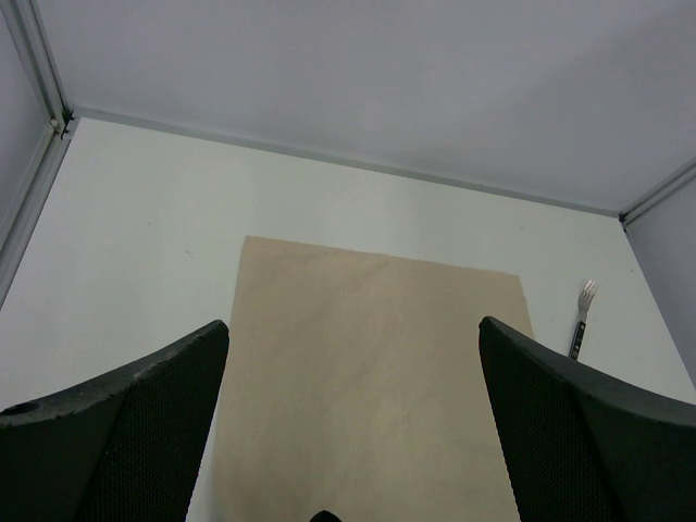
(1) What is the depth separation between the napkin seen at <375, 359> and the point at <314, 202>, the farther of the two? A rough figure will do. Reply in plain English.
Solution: 0.12 meters.
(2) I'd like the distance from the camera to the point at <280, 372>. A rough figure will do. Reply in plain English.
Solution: Close to 0.57 meters.
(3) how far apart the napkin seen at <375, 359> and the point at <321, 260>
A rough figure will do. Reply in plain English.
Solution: Around 0.18 meters.
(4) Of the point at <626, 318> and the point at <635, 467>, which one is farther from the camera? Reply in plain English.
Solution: The point at <626, 318> is deeper.
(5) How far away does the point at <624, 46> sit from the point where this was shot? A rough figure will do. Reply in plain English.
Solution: It's 0.65 meters away.
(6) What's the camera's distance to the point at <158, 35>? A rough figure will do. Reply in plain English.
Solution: About 0.61 meters.
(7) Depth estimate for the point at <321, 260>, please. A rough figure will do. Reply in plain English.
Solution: Roughly 0.68 meters.
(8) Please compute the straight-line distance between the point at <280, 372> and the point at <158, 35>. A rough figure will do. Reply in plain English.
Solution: Somewhere around 0.51 meters.
